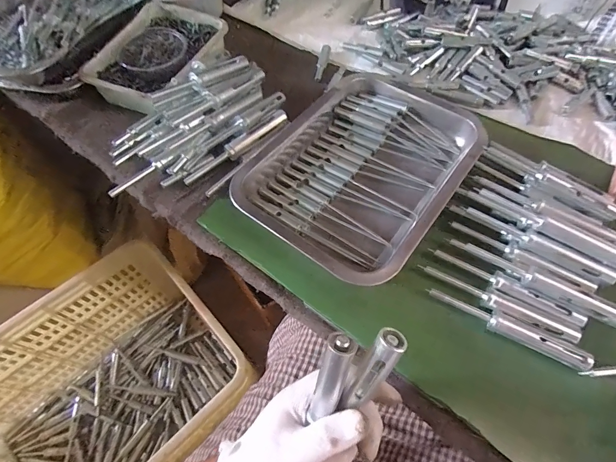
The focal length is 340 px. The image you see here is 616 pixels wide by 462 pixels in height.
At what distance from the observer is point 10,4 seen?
50.7 cm

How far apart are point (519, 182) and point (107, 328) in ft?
2.90

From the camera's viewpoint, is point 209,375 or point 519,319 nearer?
point 519,319

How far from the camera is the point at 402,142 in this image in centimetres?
41.1

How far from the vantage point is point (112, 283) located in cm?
72.6

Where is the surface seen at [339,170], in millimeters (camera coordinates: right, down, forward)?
(35, -67, 388)

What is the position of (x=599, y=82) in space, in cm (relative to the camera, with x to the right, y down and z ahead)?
(38.8, -19.8, 46.2)

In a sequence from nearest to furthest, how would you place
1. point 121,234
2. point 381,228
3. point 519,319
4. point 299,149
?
1. point 519,319
2. point 381,228
3. point 299,149
4. point 121,234

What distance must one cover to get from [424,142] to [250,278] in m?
0.26

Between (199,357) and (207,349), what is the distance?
0.97 inches

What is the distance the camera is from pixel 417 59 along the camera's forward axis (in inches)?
19.08

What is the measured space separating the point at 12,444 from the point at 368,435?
0.96 meters

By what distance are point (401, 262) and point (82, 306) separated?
0.69 m

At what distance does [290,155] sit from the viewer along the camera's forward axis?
0.40 m

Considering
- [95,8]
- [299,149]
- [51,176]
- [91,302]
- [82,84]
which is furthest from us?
[51,176]

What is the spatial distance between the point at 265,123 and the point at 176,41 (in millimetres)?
188

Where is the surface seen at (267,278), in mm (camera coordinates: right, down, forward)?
(-39, 46, 332)

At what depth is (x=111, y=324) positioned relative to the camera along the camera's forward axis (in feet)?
2.69

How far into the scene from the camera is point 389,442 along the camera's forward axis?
0.39 meters

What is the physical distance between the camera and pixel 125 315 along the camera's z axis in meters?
0.83

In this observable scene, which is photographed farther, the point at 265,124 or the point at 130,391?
the point at 130,391

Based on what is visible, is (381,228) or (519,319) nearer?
(519,319)

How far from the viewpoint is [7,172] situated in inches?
28.06
